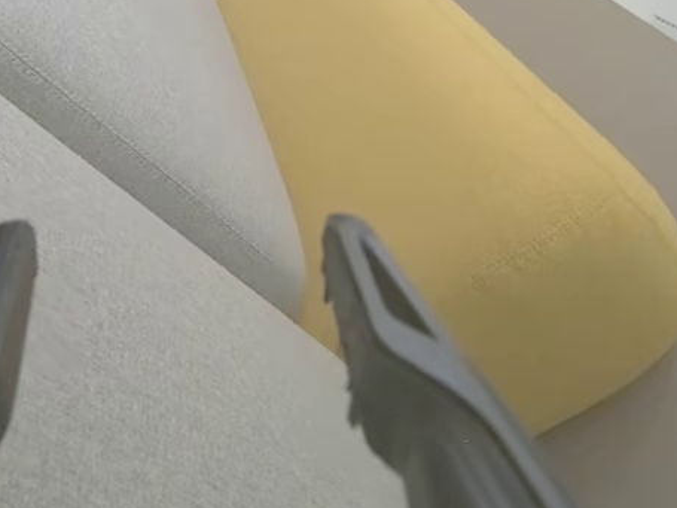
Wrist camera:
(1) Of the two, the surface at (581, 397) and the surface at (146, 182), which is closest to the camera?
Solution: the surface at (146, 182)
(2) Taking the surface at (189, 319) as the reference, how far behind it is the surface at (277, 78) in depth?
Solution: 81.6 centimeters
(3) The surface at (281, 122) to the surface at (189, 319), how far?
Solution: 77.2 centimeters
